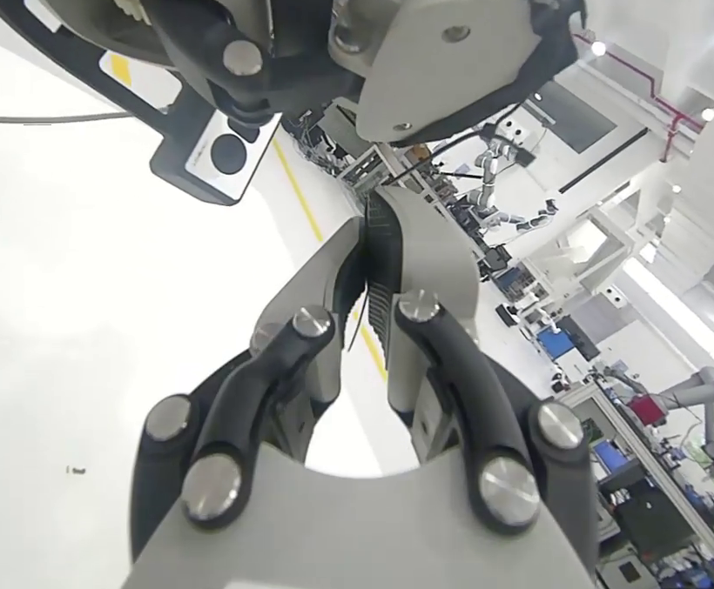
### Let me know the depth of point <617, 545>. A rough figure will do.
2.81 m

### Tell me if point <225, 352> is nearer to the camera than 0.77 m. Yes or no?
yes

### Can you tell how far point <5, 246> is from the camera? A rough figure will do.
0.33 m

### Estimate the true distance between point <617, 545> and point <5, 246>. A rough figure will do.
3.52 m

